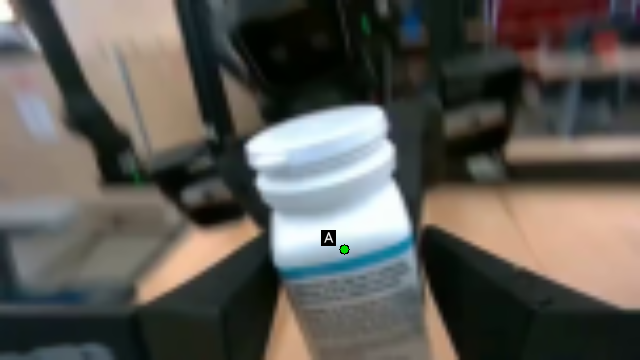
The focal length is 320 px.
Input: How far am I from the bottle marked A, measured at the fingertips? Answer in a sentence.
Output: Measured from the fingertips, the bottle marked A is 34 millimetres away.
